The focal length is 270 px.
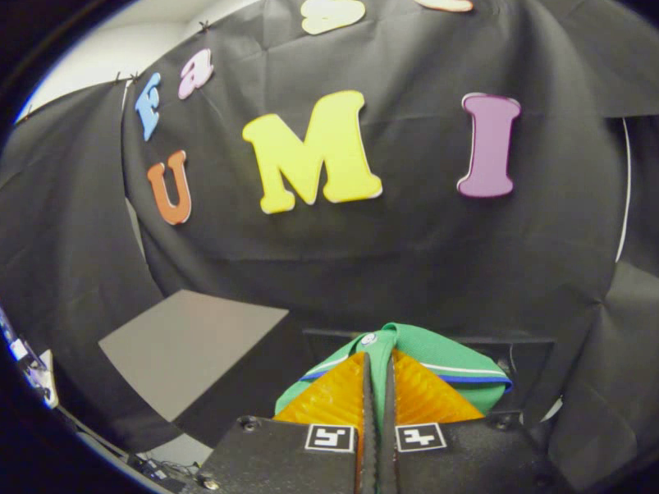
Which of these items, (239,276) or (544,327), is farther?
(239,276)

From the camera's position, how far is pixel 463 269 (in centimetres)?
68.2

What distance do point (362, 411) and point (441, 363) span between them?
6.9 centimetres

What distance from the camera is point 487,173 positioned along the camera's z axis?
0.542 metres

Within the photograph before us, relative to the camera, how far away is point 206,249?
0.980m

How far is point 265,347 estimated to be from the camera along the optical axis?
1.355ft

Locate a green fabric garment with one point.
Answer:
[441, 359]

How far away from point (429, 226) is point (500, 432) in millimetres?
656

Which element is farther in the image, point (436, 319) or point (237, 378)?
point (436, 319)

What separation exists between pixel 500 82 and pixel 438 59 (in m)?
0.160

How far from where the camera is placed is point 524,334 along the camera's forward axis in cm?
63.7

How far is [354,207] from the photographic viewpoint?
69.3cm

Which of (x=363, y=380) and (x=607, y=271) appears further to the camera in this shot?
(x=607, y=271)

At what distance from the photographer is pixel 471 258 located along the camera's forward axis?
2.169 ft

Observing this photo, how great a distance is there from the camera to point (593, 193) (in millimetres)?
371

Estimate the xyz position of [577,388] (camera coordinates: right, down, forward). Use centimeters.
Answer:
(69.2, 48.3, 41.4)

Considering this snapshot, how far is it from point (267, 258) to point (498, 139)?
2.565ft

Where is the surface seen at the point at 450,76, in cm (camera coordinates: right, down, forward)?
(25.4, -46.8, 46.3)
